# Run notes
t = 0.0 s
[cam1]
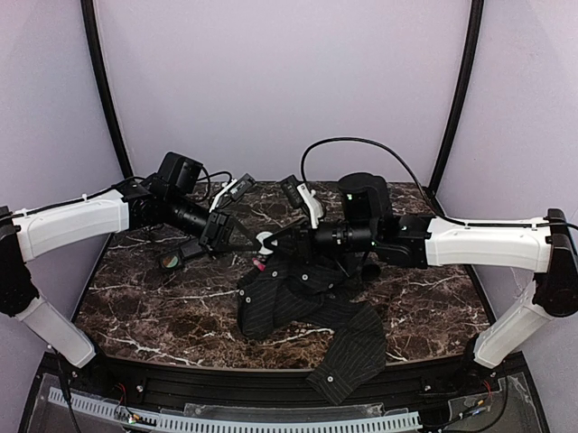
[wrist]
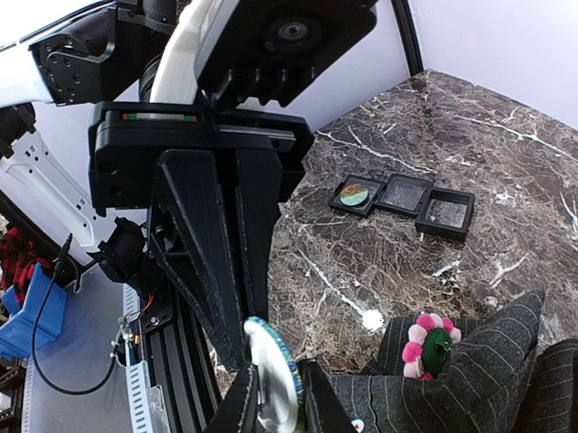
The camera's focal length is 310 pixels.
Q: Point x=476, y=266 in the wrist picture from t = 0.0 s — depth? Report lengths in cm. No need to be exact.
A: 32
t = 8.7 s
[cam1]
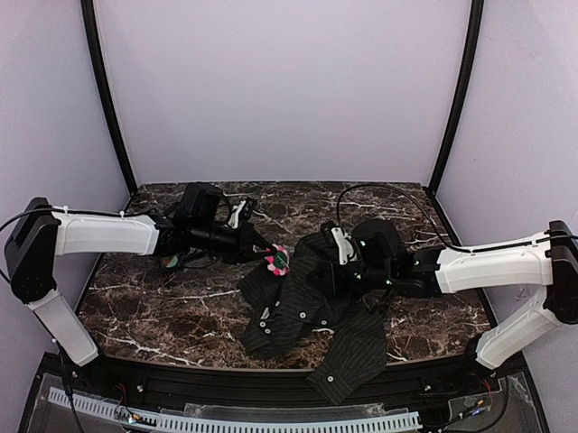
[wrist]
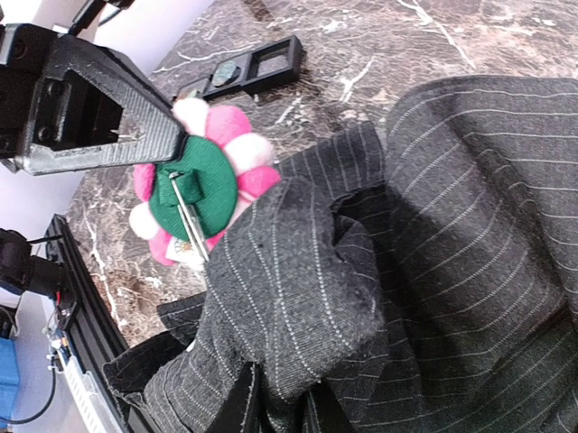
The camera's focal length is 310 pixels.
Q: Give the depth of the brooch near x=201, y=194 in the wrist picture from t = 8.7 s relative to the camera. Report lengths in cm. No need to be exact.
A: 11
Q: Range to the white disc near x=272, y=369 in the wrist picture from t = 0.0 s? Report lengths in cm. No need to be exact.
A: 8
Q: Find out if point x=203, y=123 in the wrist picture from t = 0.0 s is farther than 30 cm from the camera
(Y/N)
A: N.
